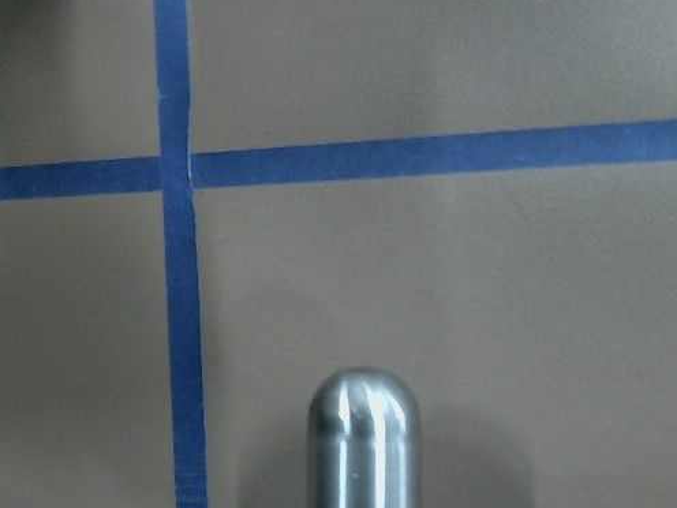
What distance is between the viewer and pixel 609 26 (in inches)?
6.32

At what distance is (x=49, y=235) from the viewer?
0.605ft

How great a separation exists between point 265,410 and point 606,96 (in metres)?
0.120

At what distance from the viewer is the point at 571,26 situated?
16.2 cm

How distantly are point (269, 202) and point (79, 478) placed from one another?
9.9 centimetres

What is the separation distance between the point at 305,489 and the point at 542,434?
2.56 inches

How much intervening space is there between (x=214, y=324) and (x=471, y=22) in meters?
0.105

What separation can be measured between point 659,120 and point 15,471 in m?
0.203

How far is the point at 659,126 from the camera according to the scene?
0.521ft

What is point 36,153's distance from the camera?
7.28 inches

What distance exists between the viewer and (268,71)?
17.4cm

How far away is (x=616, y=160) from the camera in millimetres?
160

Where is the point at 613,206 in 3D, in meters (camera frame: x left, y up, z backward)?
(-0.068, 0.012, -0.160)

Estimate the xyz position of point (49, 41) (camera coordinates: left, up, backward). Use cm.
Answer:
(8.4, 6.2, -18.4)

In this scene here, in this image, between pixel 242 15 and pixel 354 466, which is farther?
pixel 242 15

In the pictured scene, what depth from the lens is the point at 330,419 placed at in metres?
0.162

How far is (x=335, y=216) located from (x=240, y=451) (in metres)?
0.071

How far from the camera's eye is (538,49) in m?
0.163

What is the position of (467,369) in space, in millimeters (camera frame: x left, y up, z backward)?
(-34, -30, -165)

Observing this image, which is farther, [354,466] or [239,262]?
[239,262]
